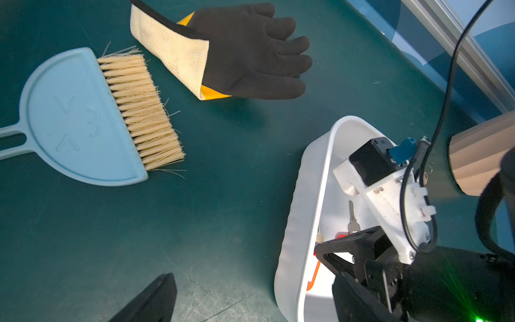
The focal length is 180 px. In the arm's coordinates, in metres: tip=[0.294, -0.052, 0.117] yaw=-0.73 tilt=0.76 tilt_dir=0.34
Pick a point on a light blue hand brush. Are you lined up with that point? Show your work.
Light blue hand brush: at (83, 119)
Where the gripper would land if it went straight down: (213, 240)
Offset right in the image ~ -0.116 m
Offset up in the image ~ 0.101 m
Image right, in the arm's axes = (cos(yaw), sin(yaw)) = (cos(-0.73), sin(-0.73)) = (0.745, -0.667)
Image up, in the arm's axes = (-sin(yaw), cos(yaw)) = (0.667, 0.745)
Move = offset right * image right + offset up * image up = -0.116 * (0.745, -0.667) + 0.101 * (0.667, 0.745) = (-0.019, 0.153) m
Target = tip + move = (0.294, -0.052) + (-0.019, 0.153) = (0.275, 0.101) m
Length of the move = sqrt((-0.019)**2 + 0.153**2) = 0.154 m
Lined up (within 0.02 m)? 0.154 >= 0.02, so no
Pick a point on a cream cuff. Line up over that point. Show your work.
Cream cuff: at (180, 52)
Where the gripper would land if it went straight down: (213, 240)
Offset right in the image ~ -0.045 m
Offset up in the image ~ 0.172 m
Image right, in the arm's axes = (cos(yaw), sin(yaw)) = (cos(-0.73), sin(-0.73)) = (0.745, -0.667)
Image up, in the arm's axes = (-sin(yaw), cos(yaw)) = (0.667, 0.745)
Move = offset right * image right + offset up * image up = -0.045 * (0.745, -0.667) + 0.172 * (0.667, 0.745) = (0.081, 0.158) m
Target = tip + move = (0.294, -0.052) + (0.081, 0.158) = (0.375, 0.106) m
Length of the move = sqrt(0.081**2 + 0.158**2) = 0.178 m
Lined up already (within 0.02 m)? 0.178 >= 0.02, so no
